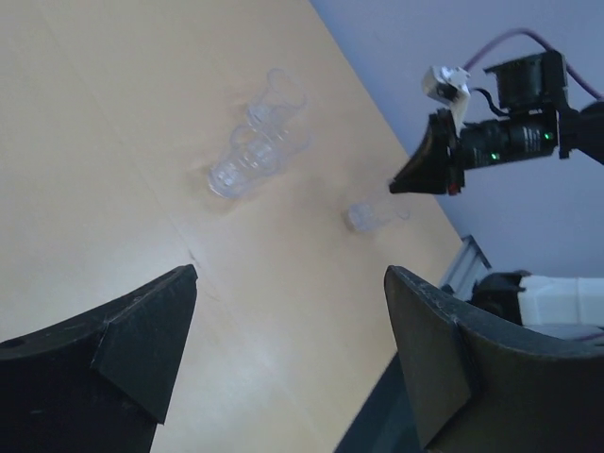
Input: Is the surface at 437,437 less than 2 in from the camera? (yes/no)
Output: no
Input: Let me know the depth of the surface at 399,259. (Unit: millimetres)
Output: Approximately 630 mm.
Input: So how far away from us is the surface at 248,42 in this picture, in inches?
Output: 23.4 in from the camera.
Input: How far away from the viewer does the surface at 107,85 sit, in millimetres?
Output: Maybe 392 mm.
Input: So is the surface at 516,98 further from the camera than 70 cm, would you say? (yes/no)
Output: no
